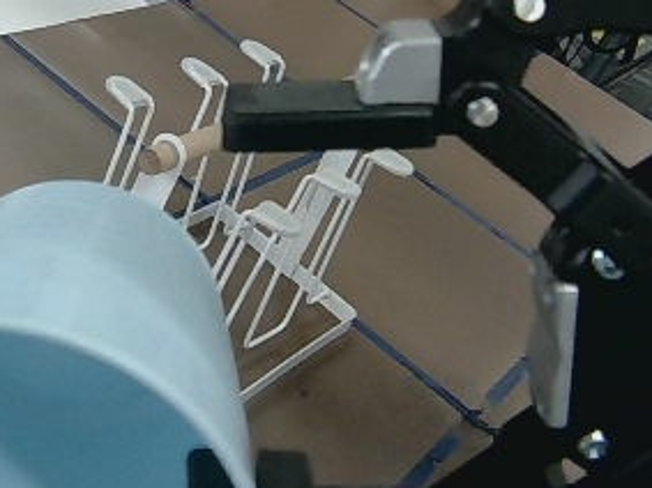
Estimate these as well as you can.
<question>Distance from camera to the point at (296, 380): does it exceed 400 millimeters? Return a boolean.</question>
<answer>true</answer>
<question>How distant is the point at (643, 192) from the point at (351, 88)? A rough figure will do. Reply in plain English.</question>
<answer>The estimated distance from the point at (643, 192) to the point at (351, 88) is 52 millimeters.</answer>
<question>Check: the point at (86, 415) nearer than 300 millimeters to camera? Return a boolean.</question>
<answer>true</answer>
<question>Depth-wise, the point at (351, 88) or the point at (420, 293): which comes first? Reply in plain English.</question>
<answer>When the point at (351, 88) and the point at (420, 293) are compared by distance to the camera, the closer is the point at (351, 88).</answer>
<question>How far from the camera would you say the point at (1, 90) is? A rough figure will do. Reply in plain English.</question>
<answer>In this image, the depth of the point at (1, 90) is roughly 791 millimeters.</answer>
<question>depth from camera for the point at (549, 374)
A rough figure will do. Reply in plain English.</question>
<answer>Relative to the camera, the point at (549, 374) sits at a depth of 204 millimeters.</answer>
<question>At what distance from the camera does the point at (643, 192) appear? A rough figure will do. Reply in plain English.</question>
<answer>By my estimate, the point at (643, 192) is 189 millimeters from the camera.</answer>
